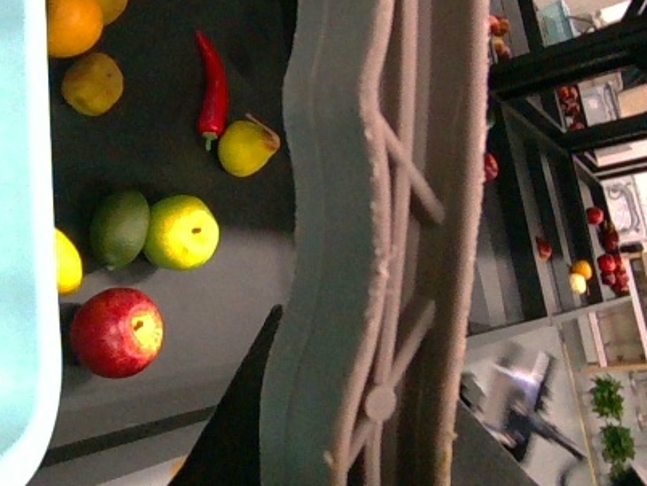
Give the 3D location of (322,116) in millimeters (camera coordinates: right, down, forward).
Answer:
(0, -13, 68)

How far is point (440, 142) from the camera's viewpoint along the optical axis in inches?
2.80

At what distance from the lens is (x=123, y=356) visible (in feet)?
1.761

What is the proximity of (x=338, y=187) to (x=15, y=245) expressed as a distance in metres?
0.190

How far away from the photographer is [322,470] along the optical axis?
65mm

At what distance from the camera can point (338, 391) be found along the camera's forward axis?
6.5cm

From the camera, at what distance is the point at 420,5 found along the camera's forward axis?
70 mm

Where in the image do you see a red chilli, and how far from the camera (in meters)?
(213, 90), 0.782 meters

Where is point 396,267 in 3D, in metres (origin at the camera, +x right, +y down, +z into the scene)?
(0.007, 0.002, 0.068)

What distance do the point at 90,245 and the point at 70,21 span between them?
0.678 ft

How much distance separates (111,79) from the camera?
1.990 feet

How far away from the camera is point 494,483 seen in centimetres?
7.6

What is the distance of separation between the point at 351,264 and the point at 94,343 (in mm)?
509

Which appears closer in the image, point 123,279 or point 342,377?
point 342,377

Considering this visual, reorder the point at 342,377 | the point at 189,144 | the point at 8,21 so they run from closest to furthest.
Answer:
the point at 342,377
the point at 8,21
the point at 189,144

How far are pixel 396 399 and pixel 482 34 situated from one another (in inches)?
1.59

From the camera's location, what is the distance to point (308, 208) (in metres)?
0.071

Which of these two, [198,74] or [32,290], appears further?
[198,74]
